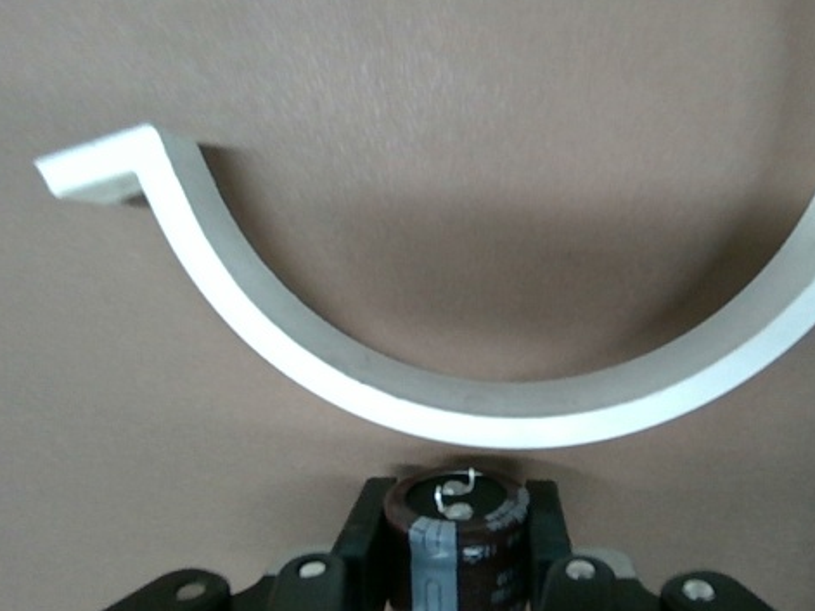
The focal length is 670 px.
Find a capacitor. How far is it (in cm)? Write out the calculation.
Location: (455, 521)
Edges: (395, 582), (526, 582)
Span in pixels = 526 − 395 = 131 px
Actual span ≈ 2.6 cm
Distance from the camera = focal length × actual span ÷ span in pixels = 670 × 2.6 ÷ 131 = 13.3 cm
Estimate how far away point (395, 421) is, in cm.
14.0
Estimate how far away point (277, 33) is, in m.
0.151
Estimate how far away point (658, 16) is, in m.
0.148
